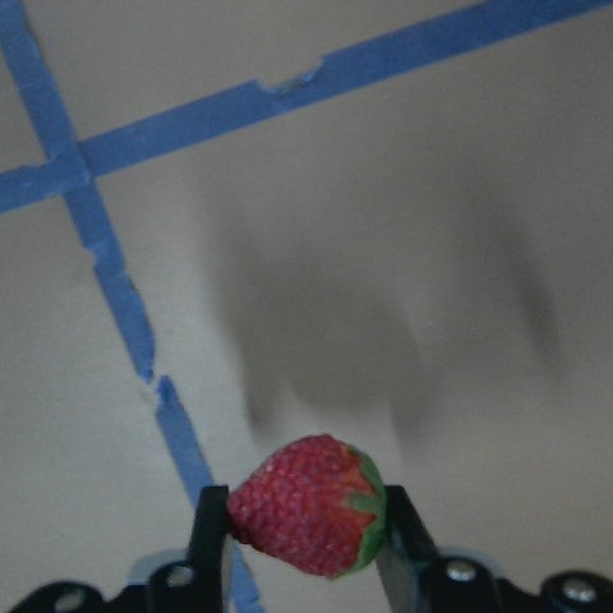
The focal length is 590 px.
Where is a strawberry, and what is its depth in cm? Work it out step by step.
Location: (310, 510)
Opposite edges: (253, 473), (383, 535)
Apparent size = √((383 − 253)² + (535 − 473)²) = 144 px
Actual size ≈ 3.3 cm
Distance = focal length × actual size / apparent size = 590 × 3.3 / 144 = 13.5 cm
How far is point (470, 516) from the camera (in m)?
0.182
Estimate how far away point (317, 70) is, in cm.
14.6
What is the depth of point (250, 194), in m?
0.156
